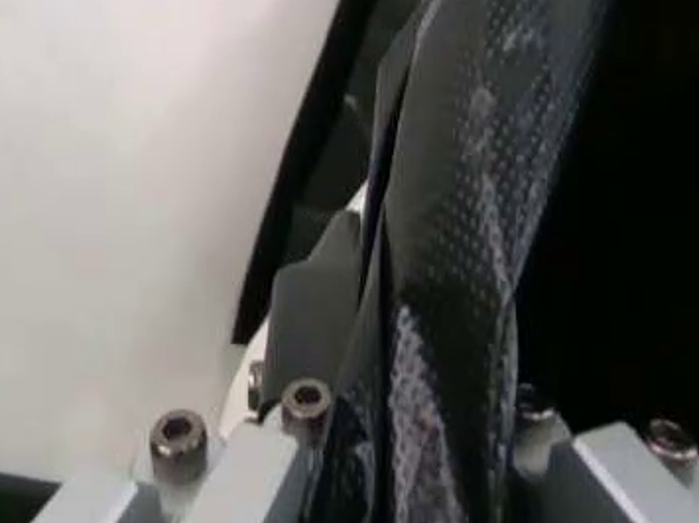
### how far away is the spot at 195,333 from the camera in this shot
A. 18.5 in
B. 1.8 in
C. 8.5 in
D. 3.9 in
A

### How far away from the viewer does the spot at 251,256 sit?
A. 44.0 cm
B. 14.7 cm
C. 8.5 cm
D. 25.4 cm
A

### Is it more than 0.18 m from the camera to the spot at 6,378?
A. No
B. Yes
B

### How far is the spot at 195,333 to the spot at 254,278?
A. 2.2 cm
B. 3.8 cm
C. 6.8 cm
C

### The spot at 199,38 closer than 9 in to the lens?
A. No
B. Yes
A

